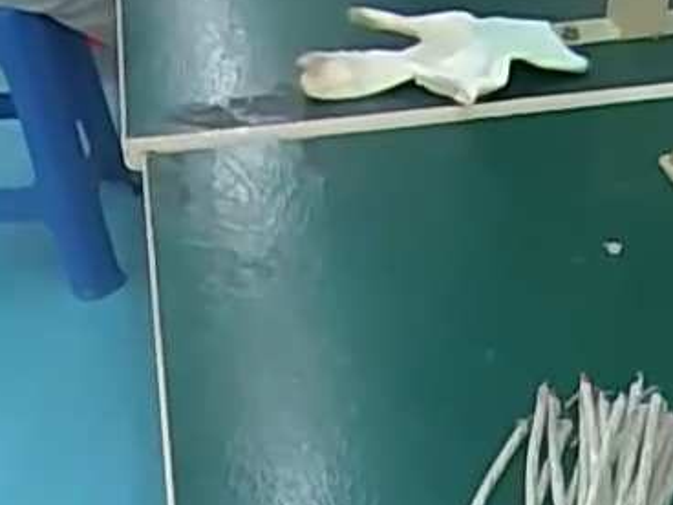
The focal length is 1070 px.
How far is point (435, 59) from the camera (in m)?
0.66
